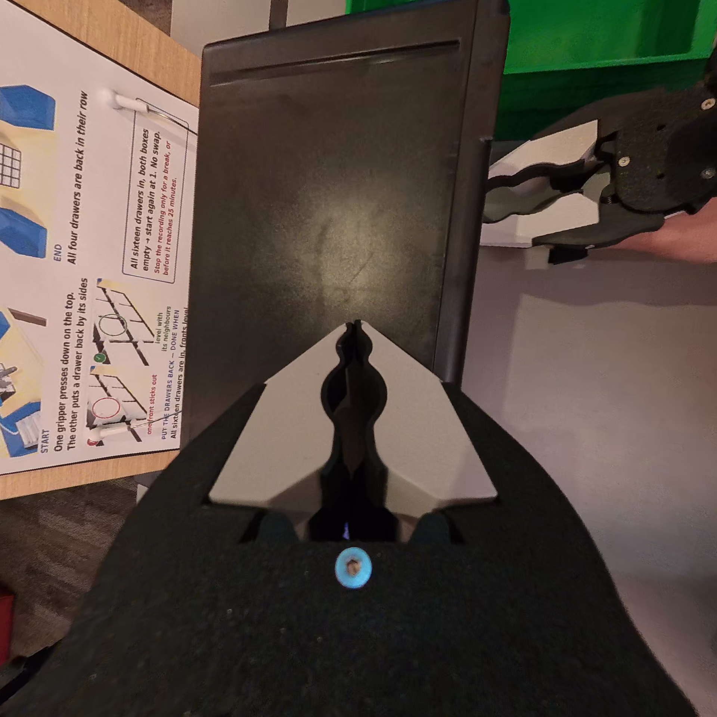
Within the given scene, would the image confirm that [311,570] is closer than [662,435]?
Yes

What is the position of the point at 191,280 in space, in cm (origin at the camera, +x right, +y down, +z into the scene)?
(-10.1, -4.7, 18.2)

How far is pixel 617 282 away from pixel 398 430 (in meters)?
0.352

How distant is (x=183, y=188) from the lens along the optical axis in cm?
24.2

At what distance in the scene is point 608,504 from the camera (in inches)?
12.45

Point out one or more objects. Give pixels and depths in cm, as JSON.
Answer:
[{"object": "printed instruction sheet", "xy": [97, 252], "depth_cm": 21.3}]

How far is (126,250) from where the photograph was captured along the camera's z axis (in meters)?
0.224

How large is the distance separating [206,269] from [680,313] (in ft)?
1.379

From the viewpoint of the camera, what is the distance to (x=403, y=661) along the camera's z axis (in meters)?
0.040

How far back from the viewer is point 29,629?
154.4 cm

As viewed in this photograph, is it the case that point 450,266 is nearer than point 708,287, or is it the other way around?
point 450,266

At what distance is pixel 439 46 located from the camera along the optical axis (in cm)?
13.7

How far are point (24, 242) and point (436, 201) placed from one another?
0.253 meters

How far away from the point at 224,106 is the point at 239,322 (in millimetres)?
121

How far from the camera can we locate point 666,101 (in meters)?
0.185

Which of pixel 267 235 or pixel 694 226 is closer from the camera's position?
pixel 267 235

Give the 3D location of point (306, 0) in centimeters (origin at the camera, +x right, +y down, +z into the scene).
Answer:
(-6.4, -44.1, 37.1)

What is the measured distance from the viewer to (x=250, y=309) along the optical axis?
0.170 m
